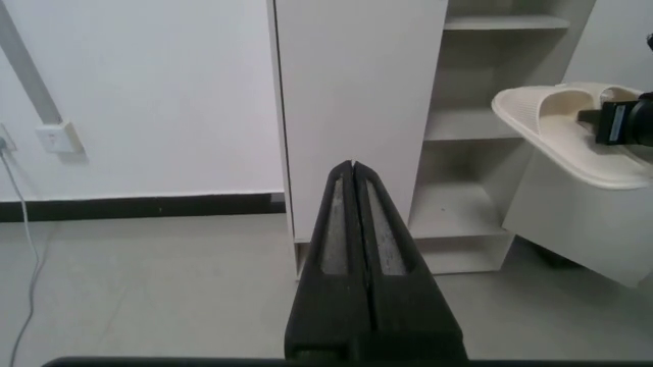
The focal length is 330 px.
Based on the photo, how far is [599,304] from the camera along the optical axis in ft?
2.462

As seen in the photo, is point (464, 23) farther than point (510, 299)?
No

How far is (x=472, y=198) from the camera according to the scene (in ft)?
2.636

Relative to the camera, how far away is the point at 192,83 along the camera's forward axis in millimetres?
748

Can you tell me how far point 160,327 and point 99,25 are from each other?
0.641m

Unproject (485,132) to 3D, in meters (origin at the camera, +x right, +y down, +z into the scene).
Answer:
(0.316, -0.109, 0.644)

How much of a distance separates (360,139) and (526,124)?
25.0 centimetres

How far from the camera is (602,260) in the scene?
23.13 inches

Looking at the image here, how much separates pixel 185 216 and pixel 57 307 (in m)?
0.340

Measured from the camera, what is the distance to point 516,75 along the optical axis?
66.9cm

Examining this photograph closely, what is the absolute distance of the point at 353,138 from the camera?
557mm

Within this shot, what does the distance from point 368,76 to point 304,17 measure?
4.92 inches

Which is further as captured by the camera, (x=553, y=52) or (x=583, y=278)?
(x=583, y=278)

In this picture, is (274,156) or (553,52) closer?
(553,52)

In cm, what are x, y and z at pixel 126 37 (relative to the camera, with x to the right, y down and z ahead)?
(-41.8, -31.7, 69.0)

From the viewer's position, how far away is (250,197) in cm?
91.3

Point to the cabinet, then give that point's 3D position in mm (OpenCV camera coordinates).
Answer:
[356, 102], at (51, -134, 520)

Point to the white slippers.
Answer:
(561, 128)

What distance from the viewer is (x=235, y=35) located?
0.699 metres
